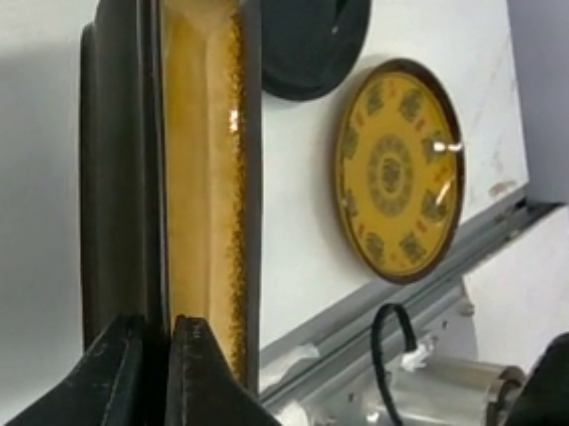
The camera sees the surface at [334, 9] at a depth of 48 centimetres.
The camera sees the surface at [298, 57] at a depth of 46 centimetres.
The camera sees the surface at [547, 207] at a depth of 76 centimetres.
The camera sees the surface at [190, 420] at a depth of 9 centimetres.
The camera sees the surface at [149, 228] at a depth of 13 centimetres.
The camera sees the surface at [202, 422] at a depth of 9 centimetres.
